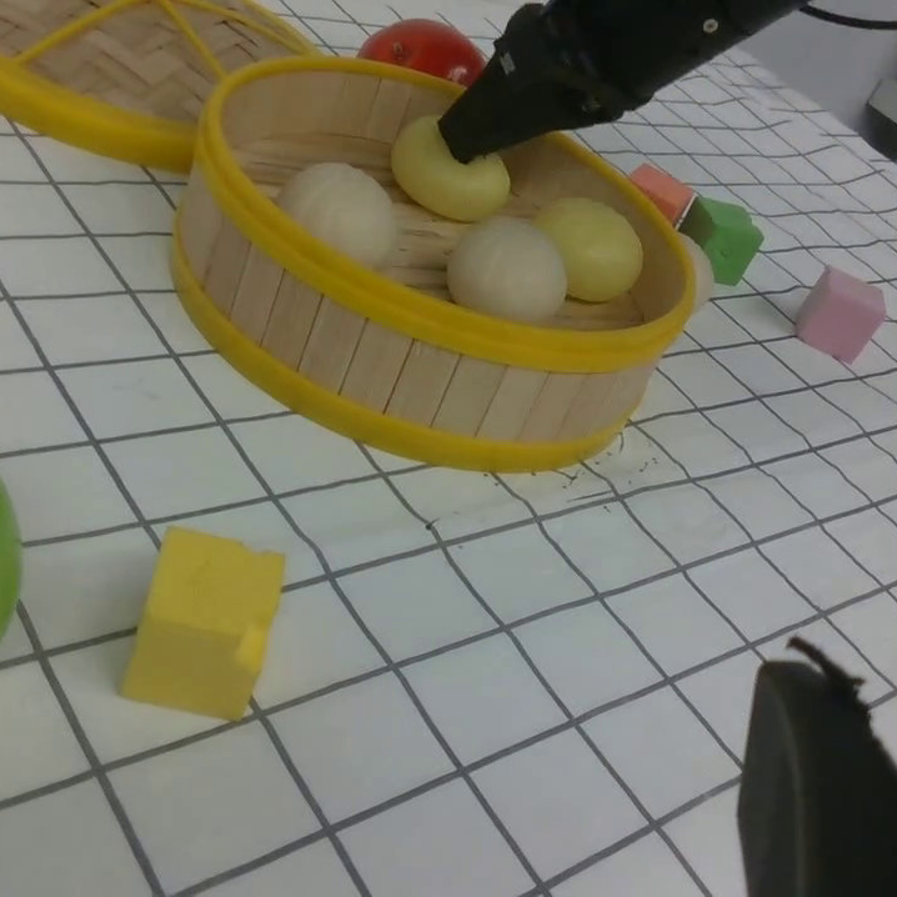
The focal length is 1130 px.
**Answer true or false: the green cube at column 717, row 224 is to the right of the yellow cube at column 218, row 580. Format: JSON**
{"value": "true"}

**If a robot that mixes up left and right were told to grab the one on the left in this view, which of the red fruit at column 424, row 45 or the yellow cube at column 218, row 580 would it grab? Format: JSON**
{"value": "the red fruit"}

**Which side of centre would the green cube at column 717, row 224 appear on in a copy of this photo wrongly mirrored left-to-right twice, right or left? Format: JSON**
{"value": "right"}

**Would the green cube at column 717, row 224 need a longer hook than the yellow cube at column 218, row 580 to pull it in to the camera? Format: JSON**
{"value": "yes"}

